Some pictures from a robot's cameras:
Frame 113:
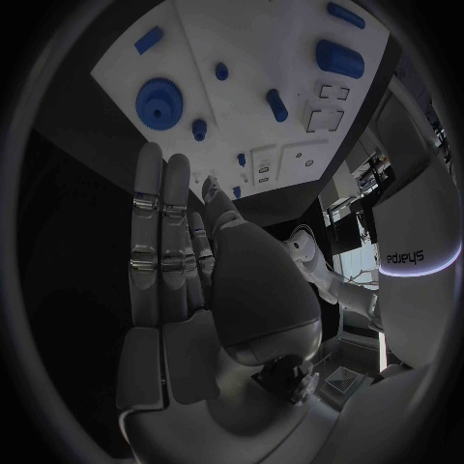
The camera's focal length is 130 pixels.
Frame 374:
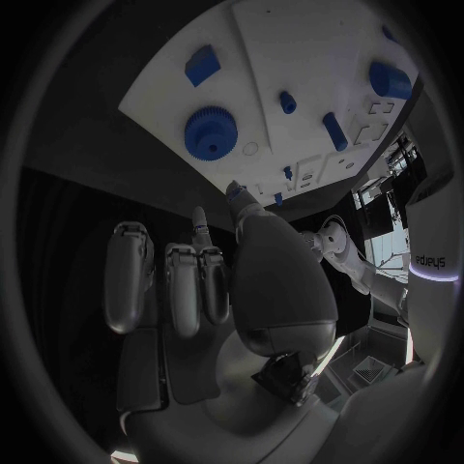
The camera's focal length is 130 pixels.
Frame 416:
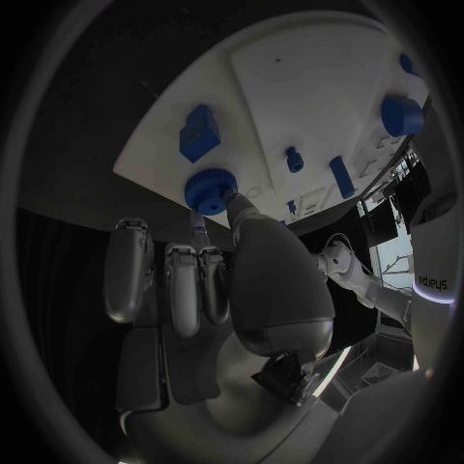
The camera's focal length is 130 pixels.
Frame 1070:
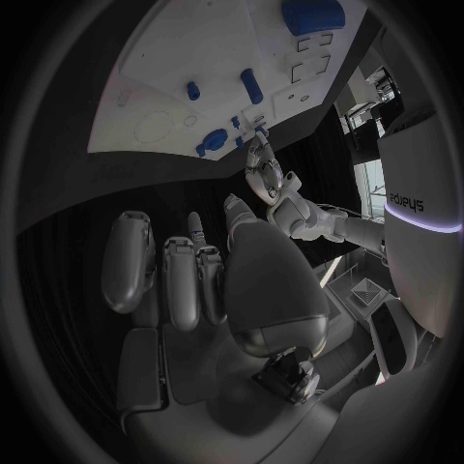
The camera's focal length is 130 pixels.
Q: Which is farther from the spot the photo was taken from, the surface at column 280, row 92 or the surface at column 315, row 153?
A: The surface at column 315, row 153.
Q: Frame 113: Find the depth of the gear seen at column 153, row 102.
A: I'd say 10.3 cm.
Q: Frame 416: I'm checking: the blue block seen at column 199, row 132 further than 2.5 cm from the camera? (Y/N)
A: Y
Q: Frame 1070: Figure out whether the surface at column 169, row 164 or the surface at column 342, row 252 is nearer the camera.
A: The surface at column 169, row 164 sits closer.
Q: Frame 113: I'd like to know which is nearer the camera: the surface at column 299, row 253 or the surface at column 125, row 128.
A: Closer: the surface at column 125, row 128
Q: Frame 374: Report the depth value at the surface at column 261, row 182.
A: The camera is 26.2 cm from the surface at column 261, row 182.
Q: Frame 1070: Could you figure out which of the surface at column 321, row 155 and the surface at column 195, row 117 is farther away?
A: It would be the surface at column 321, row 155.
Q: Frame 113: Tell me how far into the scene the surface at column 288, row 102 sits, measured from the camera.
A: The depth is 13.4 cm.
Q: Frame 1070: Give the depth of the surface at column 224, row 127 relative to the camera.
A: 25.5 cm from the camera.
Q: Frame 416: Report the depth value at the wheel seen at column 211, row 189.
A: Roughly 12.6 cm from the viewpoint.
